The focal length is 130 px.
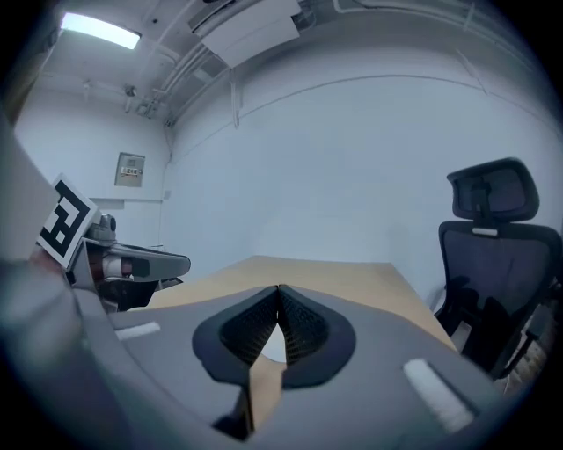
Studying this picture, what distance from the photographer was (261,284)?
1.932ft

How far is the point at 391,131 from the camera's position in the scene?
612 mm

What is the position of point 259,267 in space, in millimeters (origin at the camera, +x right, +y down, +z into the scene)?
(-129, 285, 802)

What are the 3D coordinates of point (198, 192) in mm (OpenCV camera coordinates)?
(-979, -347, 1423)

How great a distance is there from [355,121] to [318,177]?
1.588 feet

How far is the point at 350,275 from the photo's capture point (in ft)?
1.958

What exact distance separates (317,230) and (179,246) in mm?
1979

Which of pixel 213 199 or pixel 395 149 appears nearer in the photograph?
pixel 395 149

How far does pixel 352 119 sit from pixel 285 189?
27.38 inches

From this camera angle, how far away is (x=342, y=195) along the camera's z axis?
78.3cm

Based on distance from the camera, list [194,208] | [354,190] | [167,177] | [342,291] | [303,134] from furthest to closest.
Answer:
[167,177] → [194,208] → [303,134] → [354,190] → [342,291]

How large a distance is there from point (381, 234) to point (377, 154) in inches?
19.55

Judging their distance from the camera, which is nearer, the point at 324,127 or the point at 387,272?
the point at 387,272

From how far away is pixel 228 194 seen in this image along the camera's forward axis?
47.21 inches

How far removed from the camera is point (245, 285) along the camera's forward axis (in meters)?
0.577

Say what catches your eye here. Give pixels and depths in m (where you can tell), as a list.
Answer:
- plate [270,344]: 0.262 m
- black office chair [493,264]

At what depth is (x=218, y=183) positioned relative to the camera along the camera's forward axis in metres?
1.256

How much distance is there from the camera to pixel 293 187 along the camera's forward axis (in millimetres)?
922
